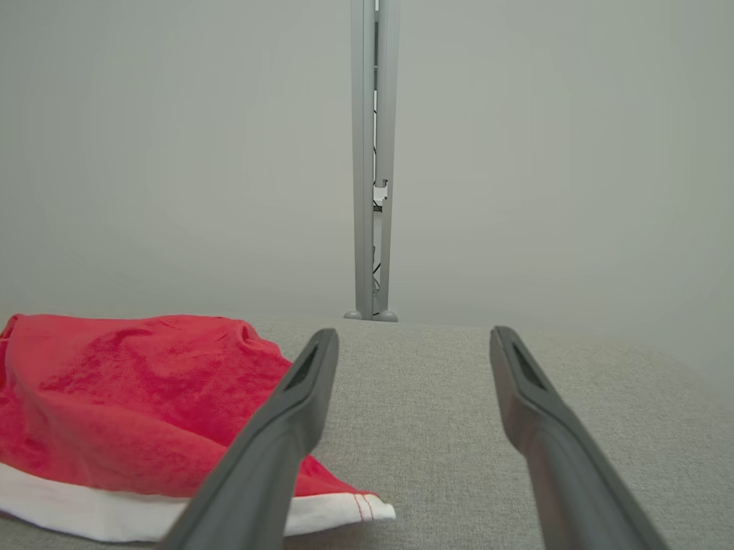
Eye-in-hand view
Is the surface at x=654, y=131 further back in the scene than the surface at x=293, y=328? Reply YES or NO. YES
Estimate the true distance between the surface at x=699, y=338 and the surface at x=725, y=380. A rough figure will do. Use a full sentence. The actual distance between the surface at x=699, y=338 and the surface at x=725, y=380 is close to 137 mm.
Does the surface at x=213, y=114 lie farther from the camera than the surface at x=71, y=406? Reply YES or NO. YES
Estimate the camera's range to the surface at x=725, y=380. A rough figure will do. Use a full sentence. In camera coordinates, the surface at x=725, y=380 has a depth of 720 mm.
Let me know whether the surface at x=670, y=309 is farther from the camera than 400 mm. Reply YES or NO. YES
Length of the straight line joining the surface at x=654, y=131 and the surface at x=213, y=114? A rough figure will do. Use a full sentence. Between the surface at x=654, y=131 and the surface at x=213, y=114, the distance is 754 mm.
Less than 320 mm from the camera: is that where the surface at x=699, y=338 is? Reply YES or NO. NO
